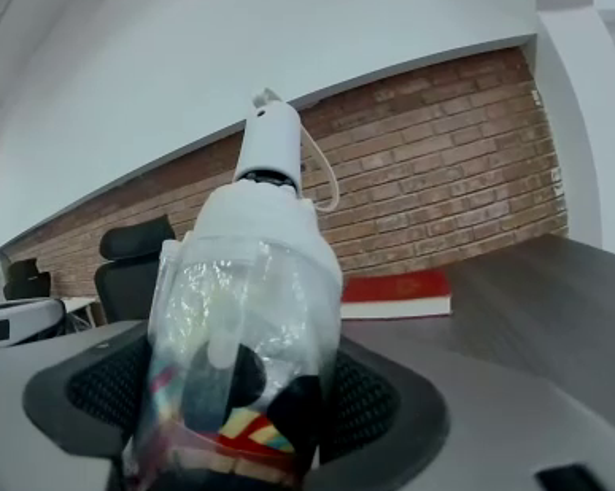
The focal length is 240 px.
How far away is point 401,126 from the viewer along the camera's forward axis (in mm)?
871

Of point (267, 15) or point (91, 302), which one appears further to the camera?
point (91, 302)

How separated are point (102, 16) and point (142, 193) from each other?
1271 mm

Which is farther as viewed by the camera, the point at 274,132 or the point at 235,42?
the point at 235,42

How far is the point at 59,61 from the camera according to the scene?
2.654 feet

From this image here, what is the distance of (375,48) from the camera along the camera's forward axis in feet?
2.268

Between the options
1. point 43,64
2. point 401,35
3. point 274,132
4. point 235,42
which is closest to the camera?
point 274,132

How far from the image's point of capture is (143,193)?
1.091 metres

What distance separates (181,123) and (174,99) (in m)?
0.132

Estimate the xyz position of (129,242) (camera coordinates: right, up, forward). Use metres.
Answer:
(-0.759, -0.009, 0.855)

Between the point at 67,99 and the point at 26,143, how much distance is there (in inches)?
33.16

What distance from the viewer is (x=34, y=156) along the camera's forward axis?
103.3 centimetres

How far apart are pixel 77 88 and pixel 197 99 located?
3.484 feet

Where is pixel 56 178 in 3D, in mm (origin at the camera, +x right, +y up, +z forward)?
(-1719, 418, 1035)

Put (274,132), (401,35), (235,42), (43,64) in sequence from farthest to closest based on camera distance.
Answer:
(43,64) → (235,42) → (401,35) → (274,132)

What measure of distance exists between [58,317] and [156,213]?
3.721ft

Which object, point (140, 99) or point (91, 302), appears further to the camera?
point (91, 302)

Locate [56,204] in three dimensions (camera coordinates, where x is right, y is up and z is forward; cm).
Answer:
(-174.6, 23.4, 108.3)

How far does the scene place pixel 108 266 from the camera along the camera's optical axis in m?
0.858

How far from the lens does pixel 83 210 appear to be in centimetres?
120.4

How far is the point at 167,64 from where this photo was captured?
0.778 metres

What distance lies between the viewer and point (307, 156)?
0.940 meters

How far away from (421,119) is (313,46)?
1.601 ft
